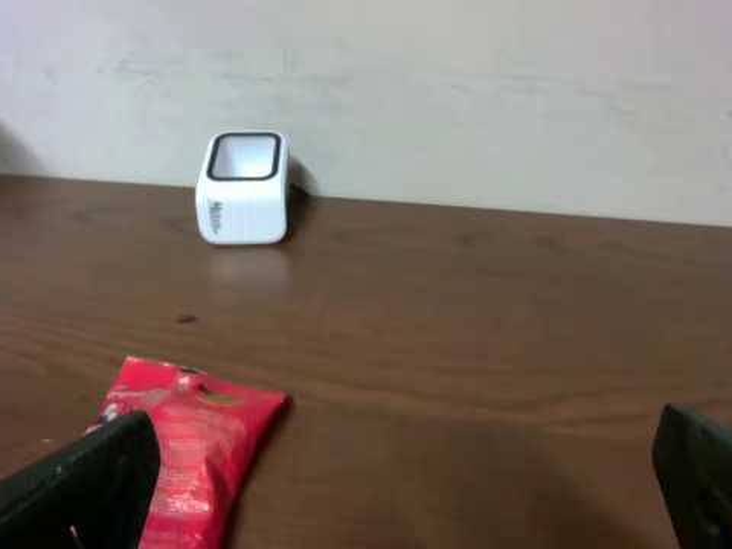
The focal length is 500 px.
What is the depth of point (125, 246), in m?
0.500
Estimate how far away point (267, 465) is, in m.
0.281
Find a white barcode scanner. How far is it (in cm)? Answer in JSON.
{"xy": [241, 188], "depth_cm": 47.8}
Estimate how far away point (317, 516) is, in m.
0.255
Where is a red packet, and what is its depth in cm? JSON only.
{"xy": [211, 414], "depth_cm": 27.1}
